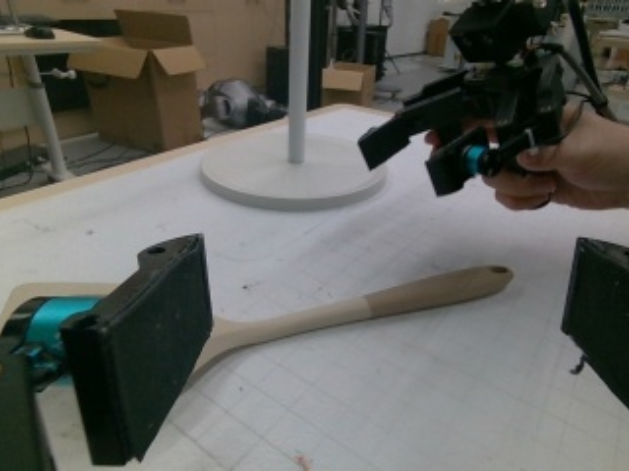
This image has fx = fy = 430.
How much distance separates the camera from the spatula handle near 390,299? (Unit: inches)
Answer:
Around 11.0 inches
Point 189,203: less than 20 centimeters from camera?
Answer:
No
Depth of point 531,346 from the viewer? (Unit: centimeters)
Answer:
Around 25.9 centimeters
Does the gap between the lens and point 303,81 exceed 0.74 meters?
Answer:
No
